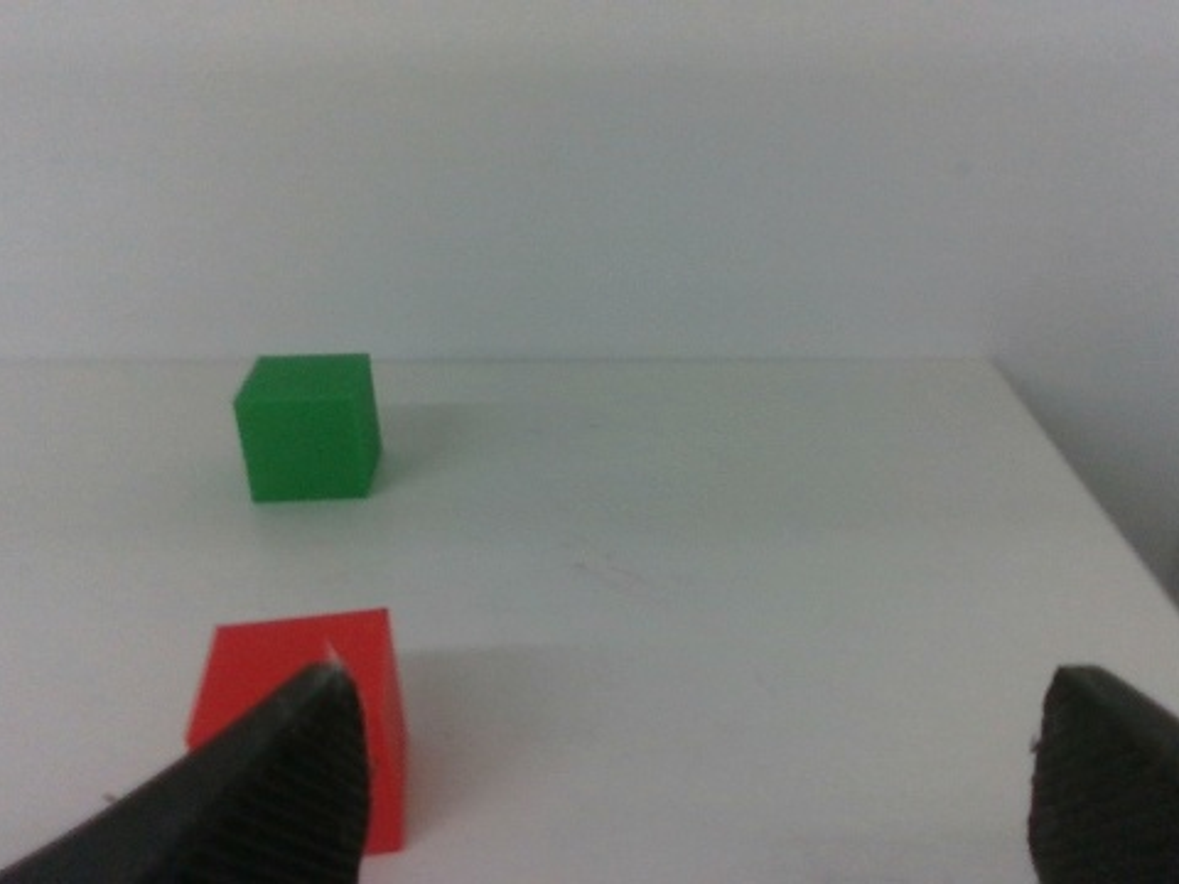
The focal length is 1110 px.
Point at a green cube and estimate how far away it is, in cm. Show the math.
Location: (308, 394)
Endpoints: (304, 357), (310, 500)
Size in the image = √((310 − 304)² + (500 − 357)²) = 143 px
Physical size ≈ 6.8 cm
Distance = focal length × physical size / size in the image = 1110 × 6.8 / 143 = 52.8 cm
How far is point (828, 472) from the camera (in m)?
0.54
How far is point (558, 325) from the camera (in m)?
0.66
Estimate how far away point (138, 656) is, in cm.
40.8
